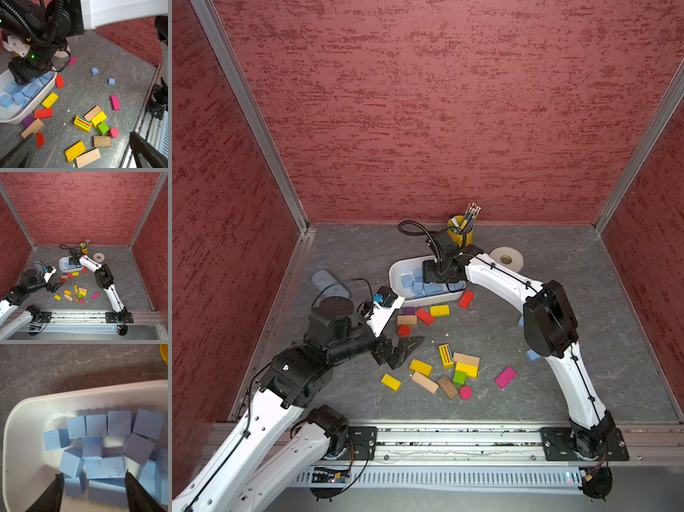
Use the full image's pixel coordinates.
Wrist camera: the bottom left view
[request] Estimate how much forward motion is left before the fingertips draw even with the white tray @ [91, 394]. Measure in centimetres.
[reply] Approximately 4.4 cm.
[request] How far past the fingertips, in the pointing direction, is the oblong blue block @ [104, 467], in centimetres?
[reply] Close to 4.0 cm.
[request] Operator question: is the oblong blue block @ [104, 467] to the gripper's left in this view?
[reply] No
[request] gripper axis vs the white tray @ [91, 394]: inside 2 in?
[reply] No
